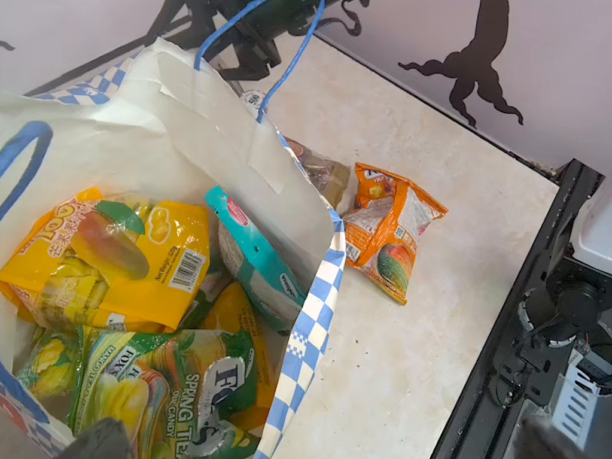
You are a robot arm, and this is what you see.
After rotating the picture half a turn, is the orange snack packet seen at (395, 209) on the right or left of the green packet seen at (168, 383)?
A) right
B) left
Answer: B
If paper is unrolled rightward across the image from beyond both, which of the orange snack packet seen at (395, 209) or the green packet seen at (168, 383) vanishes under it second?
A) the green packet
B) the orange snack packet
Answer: B
